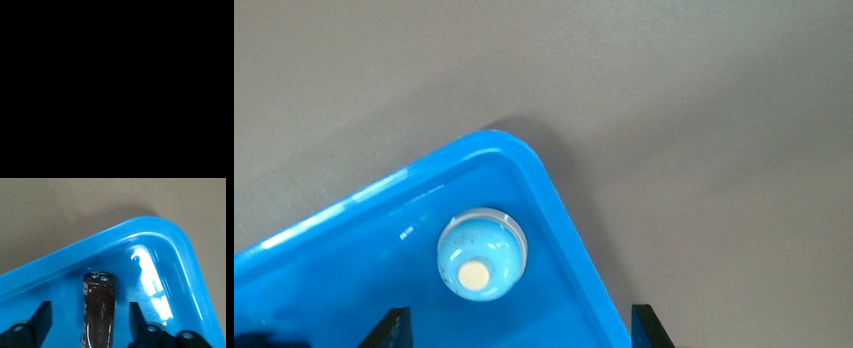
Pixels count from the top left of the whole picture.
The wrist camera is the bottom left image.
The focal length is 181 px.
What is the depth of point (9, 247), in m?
0.162
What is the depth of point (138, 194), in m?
0.155
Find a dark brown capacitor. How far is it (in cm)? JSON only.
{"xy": [99, 313], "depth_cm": 14.0}
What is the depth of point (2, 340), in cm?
10.7
